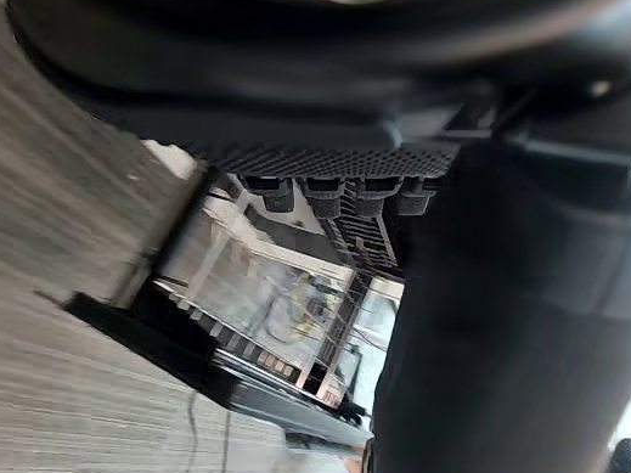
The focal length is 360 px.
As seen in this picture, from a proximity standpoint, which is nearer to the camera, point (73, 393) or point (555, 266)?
point (555, 266)

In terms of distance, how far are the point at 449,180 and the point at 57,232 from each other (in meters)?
0.782

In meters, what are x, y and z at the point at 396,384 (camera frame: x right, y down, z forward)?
(0.015, 0.028, 0.065)

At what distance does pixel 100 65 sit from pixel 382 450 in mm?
81

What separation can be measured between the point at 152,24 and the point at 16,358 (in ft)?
2.718

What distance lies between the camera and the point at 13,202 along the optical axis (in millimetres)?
618

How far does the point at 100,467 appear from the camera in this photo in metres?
0.836

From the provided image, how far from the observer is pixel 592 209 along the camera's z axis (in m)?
0.042

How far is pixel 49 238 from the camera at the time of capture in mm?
670

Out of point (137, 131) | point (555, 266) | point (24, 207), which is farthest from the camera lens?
point (24, 207)

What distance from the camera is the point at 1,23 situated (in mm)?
563

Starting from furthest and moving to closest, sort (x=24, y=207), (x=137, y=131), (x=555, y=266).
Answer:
(x=24, y=207) → (x=137, y=131) → (x=555, y=266)

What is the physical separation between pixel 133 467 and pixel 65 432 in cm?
24.9

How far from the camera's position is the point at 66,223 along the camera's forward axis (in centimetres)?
68.7

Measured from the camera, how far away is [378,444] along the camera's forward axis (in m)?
0.069

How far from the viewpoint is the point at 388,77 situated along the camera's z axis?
4.9 cm

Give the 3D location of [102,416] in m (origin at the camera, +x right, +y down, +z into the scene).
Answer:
(-0.481, 0.408, 0.820)

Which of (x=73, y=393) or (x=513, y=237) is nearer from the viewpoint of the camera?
(x=513, y=237)

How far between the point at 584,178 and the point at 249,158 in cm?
5.8

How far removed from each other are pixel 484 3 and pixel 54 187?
77.6cm

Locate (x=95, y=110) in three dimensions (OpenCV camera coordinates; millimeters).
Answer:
(-37, -21, 67)

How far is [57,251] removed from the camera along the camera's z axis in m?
0.686

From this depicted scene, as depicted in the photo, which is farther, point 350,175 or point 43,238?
point 43,238
